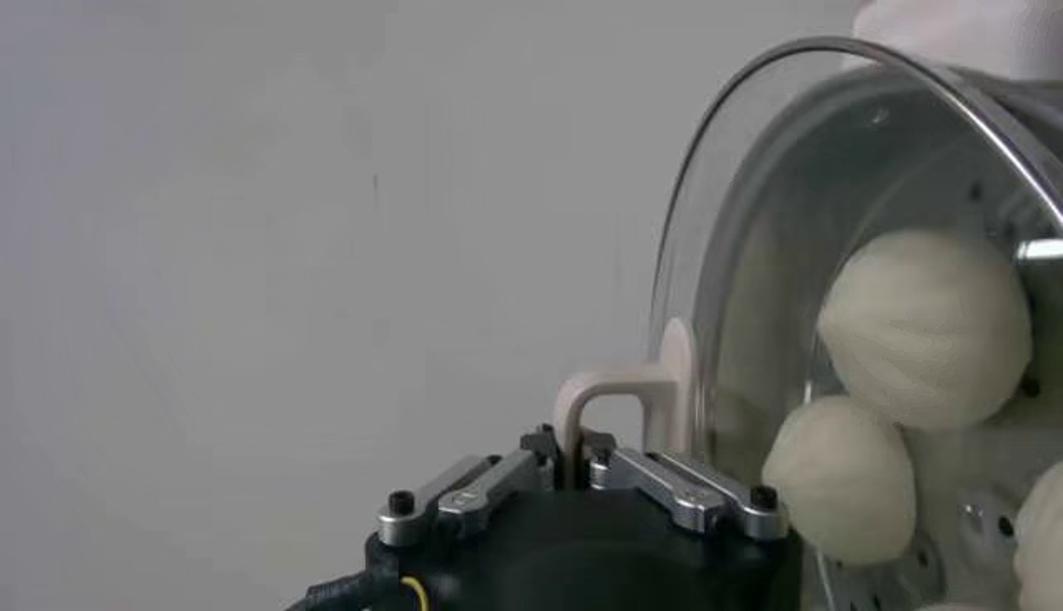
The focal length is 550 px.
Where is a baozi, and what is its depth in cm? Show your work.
Pixel: (924, 317)
Edge pixels: (924, 231), (924, 427)
Apparent size = 427 - 231 = 196 px
Actual size: about 7.1 cm
Depth = focal length * actual size / apparent size = 550 * 7.1 / 196 = 19.9 cm
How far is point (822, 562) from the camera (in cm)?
30.3
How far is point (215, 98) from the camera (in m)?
0.50
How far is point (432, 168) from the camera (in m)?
0.49
